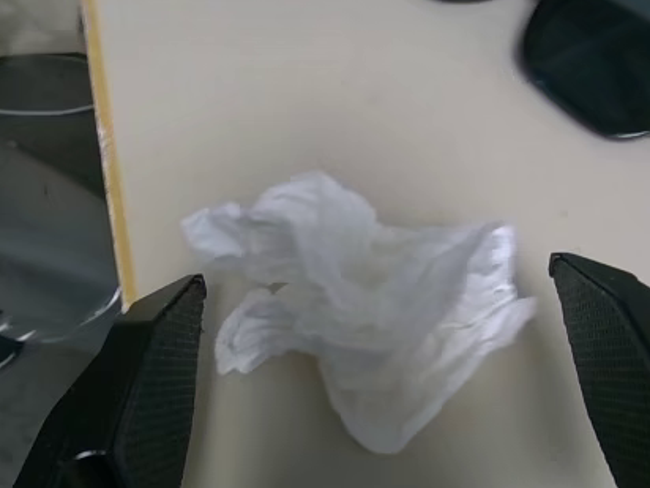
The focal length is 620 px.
Which lies at a shorter distance from the camera: the surface at (x=153, y=155) or the surface at (x=445, y=242)? Answer in a sentence.
For the surface at (x=153, y=155) versus the surface at (x=445, y=242), closer to the camera is the surface at (x=445, y=242).
how far between the surface at (x=639, y=142) and the crumpled white tissue near (x=365, y=296)
[metres] Answer in a sentence.
The segment joining the surface at (x=639, y=142) and the crumpled white tissue near (x=365, y=296) has a length of 0.112 metres.
Compared with the surface at (x=127, y=13), is the crumpled white tissue near (x=365, y=296) farther from the camera? (yes/no)
no
Is the distance from the camera to the surface at (x=639, y=142) smaller than the distance from the camera to the surface at (x=377, y=256)? (yes/no)
no
How far is the surface at (x=276, y=60) from where the picture was taken, in metres? Answer in a sentence.
From where the picture was taken, the surface at (x=276, y=60) is about 0.199 metres away.
Could you work out the distance between the surface at (x=445, y=242) and the surface at (x=377, y=256), in metres? Answer in a sentence.
The segment joining the surface at (x=445, y=242) and the surface at (x=377, y=256) has a length of 0.016 metres.
